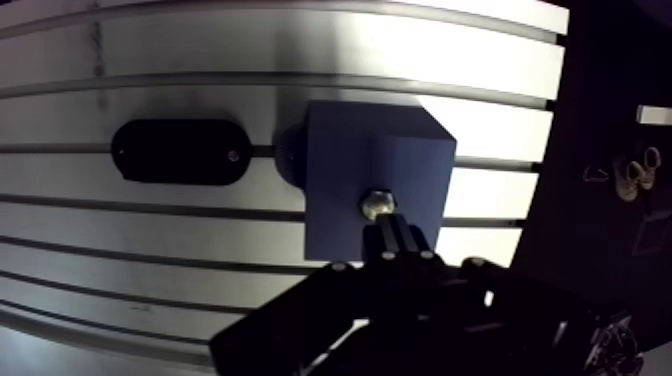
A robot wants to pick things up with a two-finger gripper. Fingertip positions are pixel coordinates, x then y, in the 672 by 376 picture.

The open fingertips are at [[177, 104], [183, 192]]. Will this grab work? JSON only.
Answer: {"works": true}

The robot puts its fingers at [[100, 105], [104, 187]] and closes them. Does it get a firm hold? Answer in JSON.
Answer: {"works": false, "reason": "misses"}

